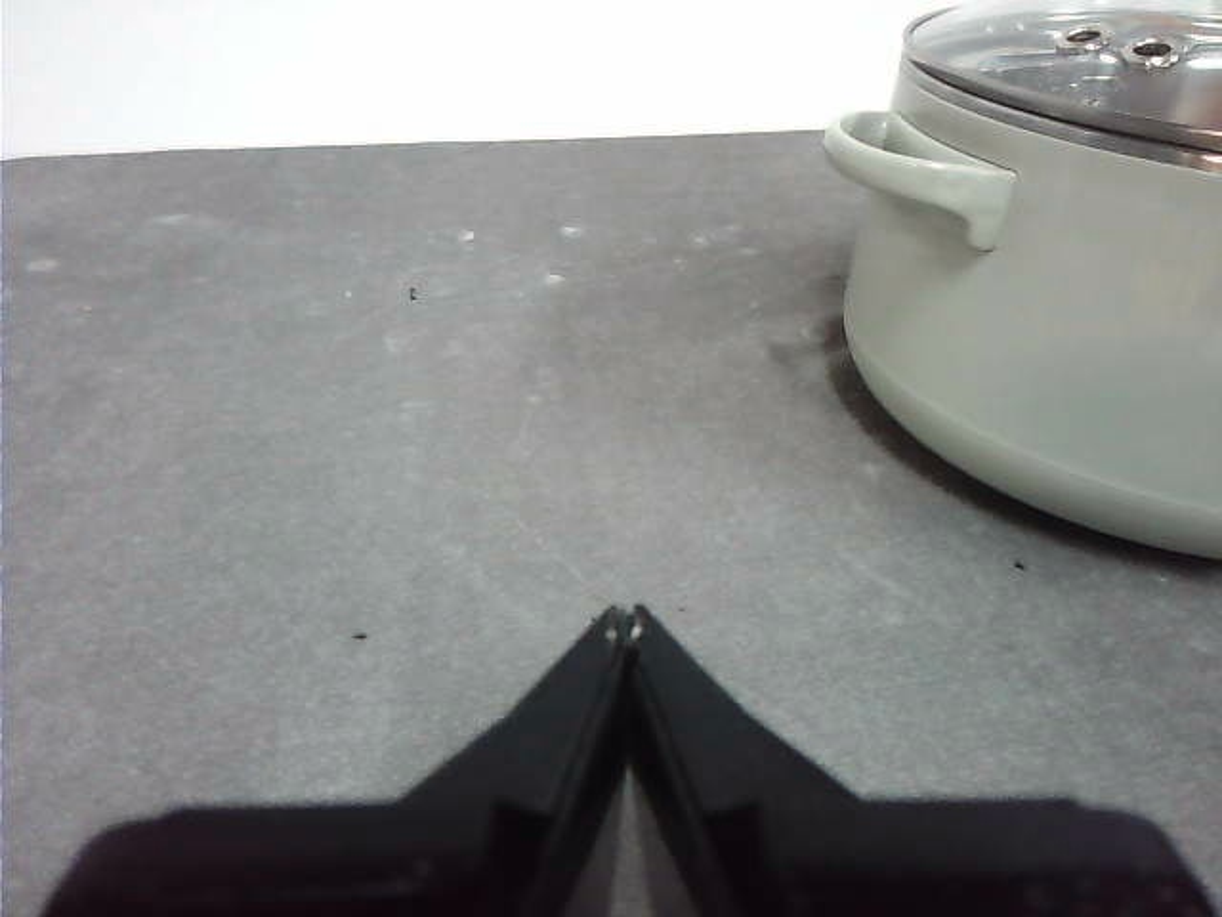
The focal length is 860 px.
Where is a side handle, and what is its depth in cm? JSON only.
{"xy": [930, 182], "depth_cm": 26.6}
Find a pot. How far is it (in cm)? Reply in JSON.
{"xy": [1033, 297], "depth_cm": 27.2}
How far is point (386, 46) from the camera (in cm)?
67.9
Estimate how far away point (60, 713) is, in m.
0.25
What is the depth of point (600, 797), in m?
0.10
